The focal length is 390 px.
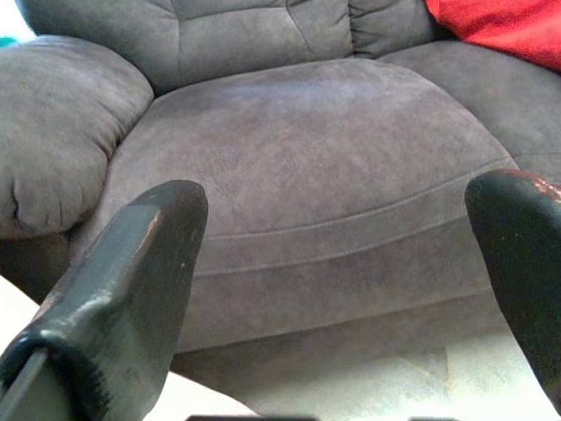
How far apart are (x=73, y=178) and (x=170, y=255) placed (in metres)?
0.358

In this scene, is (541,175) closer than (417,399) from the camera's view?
Yes

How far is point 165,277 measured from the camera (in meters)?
0.070

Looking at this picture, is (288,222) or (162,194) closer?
(162,194)

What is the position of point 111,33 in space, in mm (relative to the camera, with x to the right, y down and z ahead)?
(-318, -333, 731)

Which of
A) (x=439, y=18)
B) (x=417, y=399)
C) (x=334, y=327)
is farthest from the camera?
(x=439, y=18)

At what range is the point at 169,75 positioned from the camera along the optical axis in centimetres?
76.8

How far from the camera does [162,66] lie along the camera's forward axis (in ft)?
2.493

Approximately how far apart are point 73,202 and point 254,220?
175 millimetres

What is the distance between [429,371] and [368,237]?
36.8 centimetres

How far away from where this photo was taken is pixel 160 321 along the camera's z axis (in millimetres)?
69

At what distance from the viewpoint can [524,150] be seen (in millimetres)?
450

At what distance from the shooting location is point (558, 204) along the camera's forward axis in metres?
0.069

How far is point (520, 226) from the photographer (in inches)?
3.00

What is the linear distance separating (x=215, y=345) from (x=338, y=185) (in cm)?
24.3

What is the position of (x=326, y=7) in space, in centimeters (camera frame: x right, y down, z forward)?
(9.6, -42.4, 80.8)

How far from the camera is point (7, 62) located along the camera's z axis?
46.5 centimetres

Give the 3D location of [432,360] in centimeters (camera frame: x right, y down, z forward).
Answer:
(26.1, 25.6, 66.6)

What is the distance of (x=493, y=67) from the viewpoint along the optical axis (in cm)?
56.8

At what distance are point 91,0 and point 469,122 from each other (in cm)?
68.7

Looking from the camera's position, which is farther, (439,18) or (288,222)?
(439,18)

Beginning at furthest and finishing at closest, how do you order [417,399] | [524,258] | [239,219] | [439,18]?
[439,18]
[417,399]
[239,219]
[524,258]

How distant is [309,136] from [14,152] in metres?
0.290
